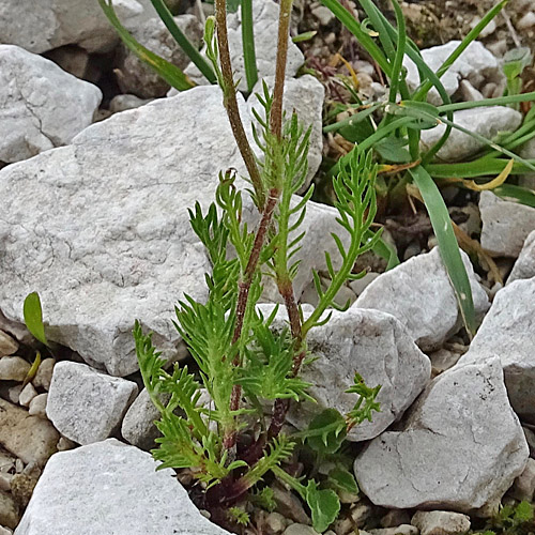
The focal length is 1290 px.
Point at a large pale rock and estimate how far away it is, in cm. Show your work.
Pixel: (448, 446)
Endpoints: (371, 500), (508, 403)
Size in the image = sqrt((508 - 371)^2 + (500 - 403)^2) = 168 px
True size ≈ 4.5 cm
Distance from the camera = focal length * true size / size in the image = 1290 * 4.5 / 168 = 34.6 cm
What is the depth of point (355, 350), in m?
0.34
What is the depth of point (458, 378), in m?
0.35
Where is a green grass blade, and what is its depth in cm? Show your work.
Pixel: (447, 245)
Endpoints: (419, 166), (473, 333)
Size in the image = sqrt((473 - 419)^2 + (333 - 166)^2) = 176 px
True size ≈ 5.4 cm
Distance from the camera = focal length * true size / size in the image = 1290 * 5.4 / 176 = 39.6 cm
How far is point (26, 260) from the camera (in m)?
0.37
